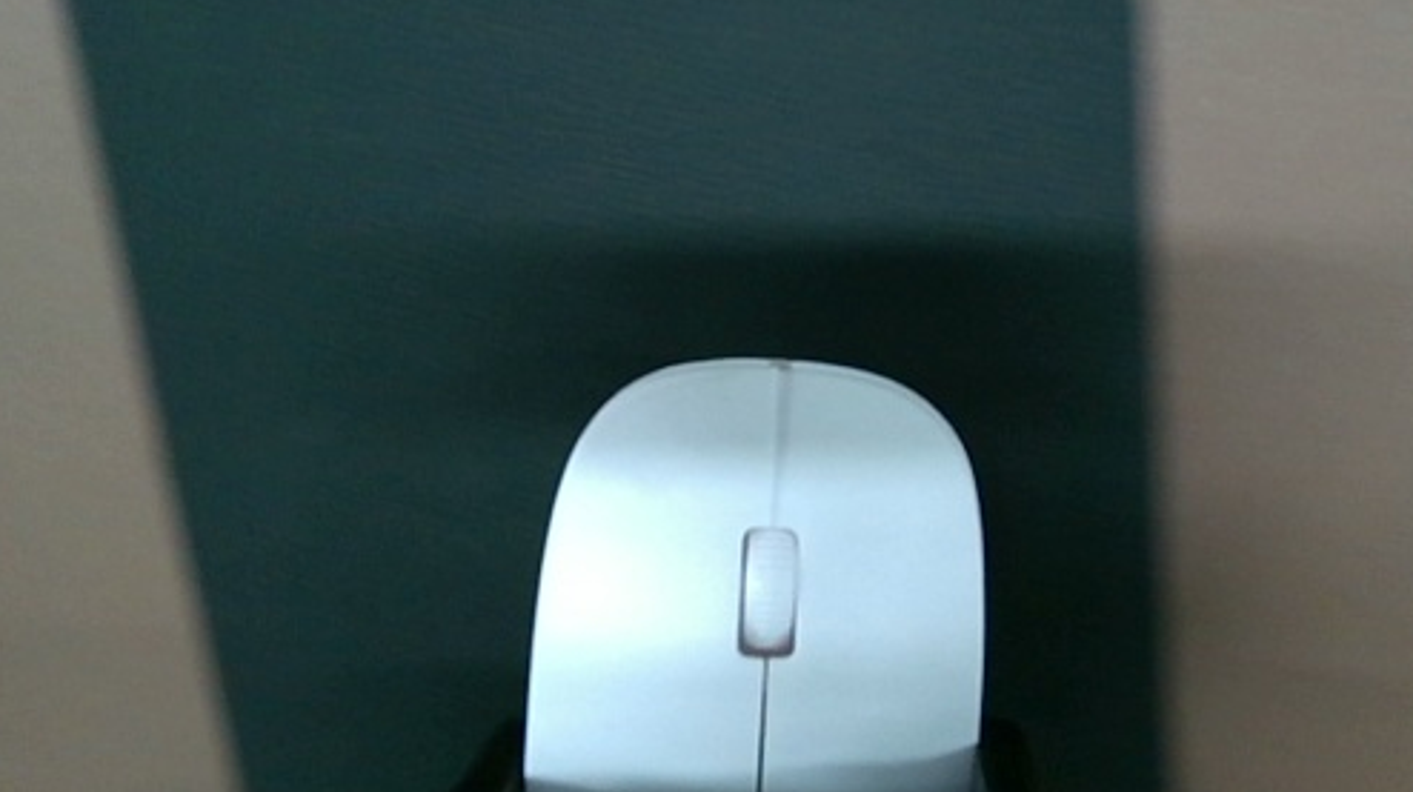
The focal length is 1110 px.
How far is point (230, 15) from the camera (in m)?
0.168
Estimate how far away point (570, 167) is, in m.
0.171
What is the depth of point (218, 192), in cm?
17.3
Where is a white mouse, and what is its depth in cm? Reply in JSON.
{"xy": [762, 633], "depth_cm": 13.2}
